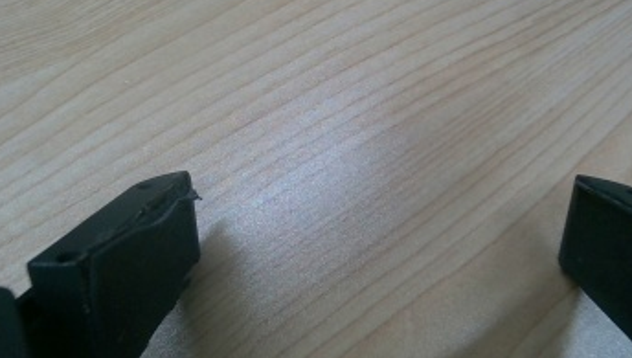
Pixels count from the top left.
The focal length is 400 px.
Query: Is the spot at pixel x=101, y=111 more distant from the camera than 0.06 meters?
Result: yes
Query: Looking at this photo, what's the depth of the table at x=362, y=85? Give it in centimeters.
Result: Somewhere near 12.2 centimeters.
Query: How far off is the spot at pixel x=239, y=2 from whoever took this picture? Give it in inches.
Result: It's about 5.5 inches away.
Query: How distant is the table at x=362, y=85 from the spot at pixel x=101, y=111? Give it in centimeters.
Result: About 7.9 centimeters.
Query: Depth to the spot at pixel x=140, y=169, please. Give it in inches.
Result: 4.5 inches.
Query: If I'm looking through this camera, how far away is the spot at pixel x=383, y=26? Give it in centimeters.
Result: 13.1 centimeters or so.
